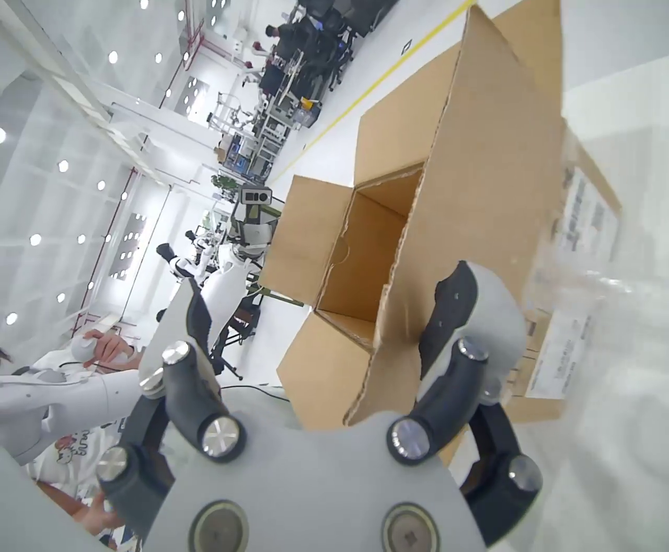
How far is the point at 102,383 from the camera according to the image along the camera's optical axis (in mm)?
428

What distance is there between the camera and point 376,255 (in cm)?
47.7

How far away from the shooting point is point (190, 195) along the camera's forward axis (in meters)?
6.208

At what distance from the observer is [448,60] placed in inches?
10.22

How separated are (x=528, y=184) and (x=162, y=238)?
7.239 m

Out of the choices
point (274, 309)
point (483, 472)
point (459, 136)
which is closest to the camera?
point (483, 472)

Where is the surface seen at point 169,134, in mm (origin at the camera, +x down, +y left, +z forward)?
(-2837, 3346, 5169)

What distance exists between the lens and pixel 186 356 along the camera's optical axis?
0.245 feet

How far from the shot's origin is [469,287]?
86 millimetres

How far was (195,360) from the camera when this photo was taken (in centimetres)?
7.6

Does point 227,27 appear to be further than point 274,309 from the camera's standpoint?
Yes

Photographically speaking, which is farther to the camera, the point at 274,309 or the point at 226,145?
the point at 226,145

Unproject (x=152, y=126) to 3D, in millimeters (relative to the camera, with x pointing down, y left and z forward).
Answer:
(-2944, 3612, 4995)

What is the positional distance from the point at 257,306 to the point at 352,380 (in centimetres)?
355.7

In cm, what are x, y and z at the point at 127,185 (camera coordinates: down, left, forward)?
(-199.3, 483.4, 587.6)

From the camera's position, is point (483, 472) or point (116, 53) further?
point (116, 53)

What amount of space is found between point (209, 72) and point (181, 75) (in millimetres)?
659

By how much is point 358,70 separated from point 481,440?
14.531 feet

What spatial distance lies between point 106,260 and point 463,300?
772.9 cm

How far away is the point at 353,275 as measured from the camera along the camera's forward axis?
462mm

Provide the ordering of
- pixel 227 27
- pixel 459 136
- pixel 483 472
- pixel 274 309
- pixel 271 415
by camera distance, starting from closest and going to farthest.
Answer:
pixel 483 472 < pixel 459 136 < pixel 271 415 < pixel 274 309 < pixel 227 27

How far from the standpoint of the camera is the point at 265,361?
110.15 inches

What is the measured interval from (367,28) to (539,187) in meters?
4.726
